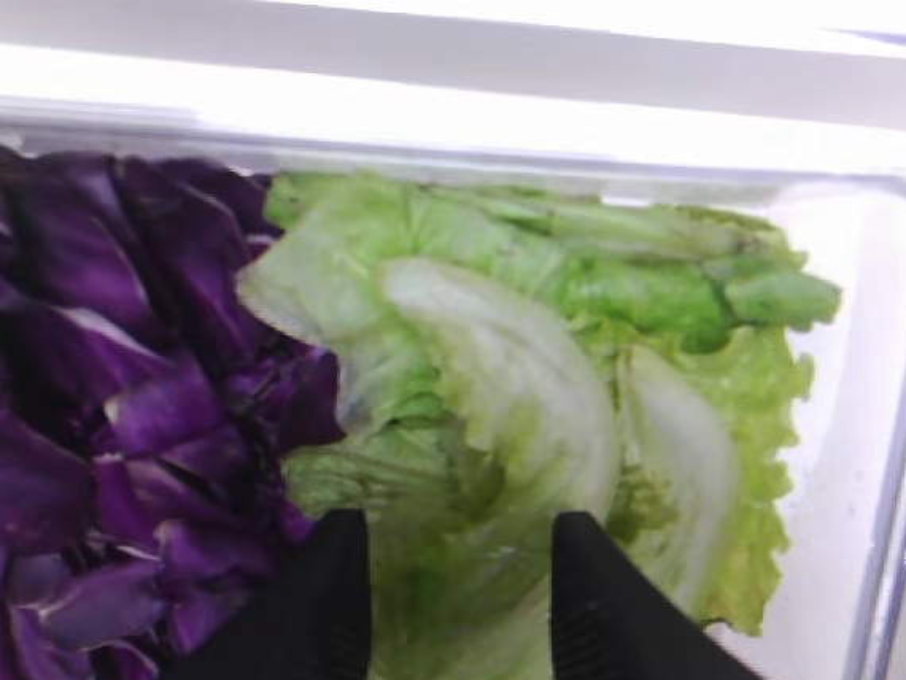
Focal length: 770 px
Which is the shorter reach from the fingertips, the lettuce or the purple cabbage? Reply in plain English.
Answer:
The lettuce is nearer.
